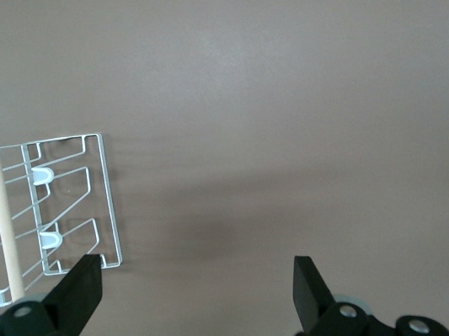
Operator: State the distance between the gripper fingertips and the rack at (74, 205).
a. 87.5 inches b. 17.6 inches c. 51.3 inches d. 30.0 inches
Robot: b.
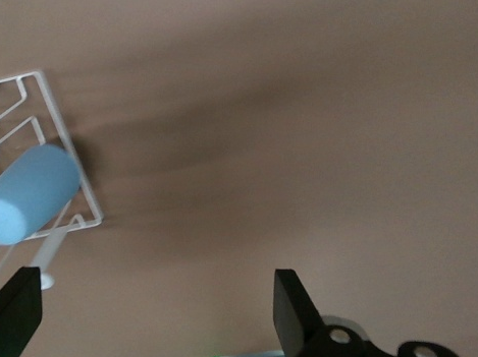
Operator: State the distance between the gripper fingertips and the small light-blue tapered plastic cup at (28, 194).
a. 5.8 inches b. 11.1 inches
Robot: b.
